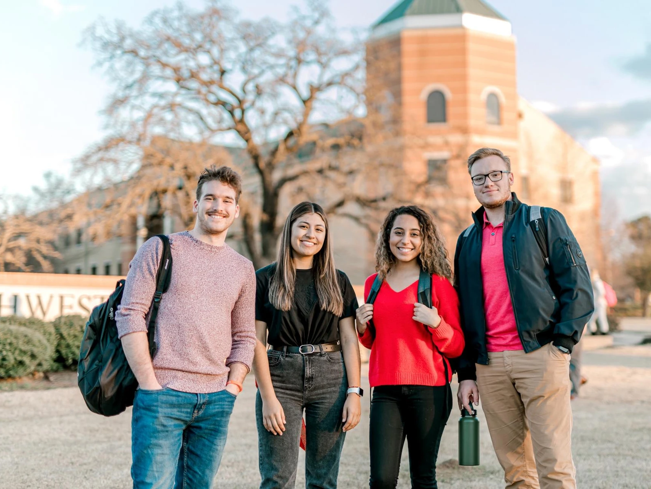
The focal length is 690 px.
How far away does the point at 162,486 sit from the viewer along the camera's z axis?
323 centimetres

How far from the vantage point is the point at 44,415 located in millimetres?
8936

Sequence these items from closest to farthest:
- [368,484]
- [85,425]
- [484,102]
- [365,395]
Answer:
[368,484] → [85,425] → [365,395] → [484,102]

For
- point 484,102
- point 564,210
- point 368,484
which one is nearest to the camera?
point 368,484

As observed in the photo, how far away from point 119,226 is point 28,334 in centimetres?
804

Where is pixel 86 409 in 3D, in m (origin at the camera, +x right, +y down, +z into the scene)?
(-3.17, 2.19, 9.22)

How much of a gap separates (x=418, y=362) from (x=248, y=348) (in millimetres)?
984

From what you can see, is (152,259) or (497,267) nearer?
(152,259)

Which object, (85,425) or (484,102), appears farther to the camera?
(484,102)

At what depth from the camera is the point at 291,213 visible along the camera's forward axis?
397 cm

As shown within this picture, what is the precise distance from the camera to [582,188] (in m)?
42.9

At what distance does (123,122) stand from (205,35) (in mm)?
3345

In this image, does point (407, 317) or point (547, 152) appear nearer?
point (407, 317)

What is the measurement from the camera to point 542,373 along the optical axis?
373cm

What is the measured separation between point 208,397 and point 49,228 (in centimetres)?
1809

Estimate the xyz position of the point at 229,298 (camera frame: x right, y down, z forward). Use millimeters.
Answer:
(-479, 270, 3455)

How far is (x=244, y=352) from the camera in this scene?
3.51m

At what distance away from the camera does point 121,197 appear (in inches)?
741

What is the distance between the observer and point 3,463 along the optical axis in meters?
6.46

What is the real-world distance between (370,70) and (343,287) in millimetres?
18718

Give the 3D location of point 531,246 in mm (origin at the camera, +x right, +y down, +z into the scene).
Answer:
(1150, 12, 3807)

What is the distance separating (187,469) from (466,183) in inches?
933

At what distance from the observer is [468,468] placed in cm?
637
